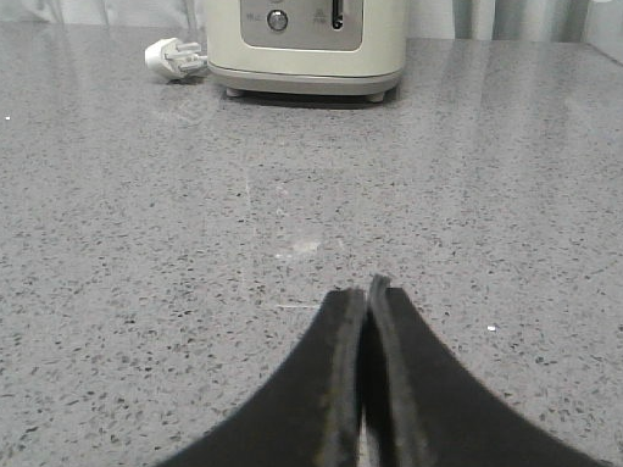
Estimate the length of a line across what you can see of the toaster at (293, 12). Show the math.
Actual span ≈ 13.9 cm
Opposite edges: (206, 12), (406, 12)
Span in the image = 406 − 206 = 200 px
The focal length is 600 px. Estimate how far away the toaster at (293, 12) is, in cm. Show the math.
Depth = focal length × actual span ÷ span in the image = 600 × 13.9 ÷ 200 = 41.7 cm
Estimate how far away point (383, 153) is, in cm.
37.2
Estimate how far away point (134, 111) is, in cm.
42.4
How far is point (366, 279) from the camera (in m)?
0.250
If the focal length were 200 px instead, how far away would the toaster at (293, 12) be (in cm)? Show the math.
Depth = focal length × actual span ÷ span in the image = 200 × 13.9 ÷ 200 = 13.9 cm
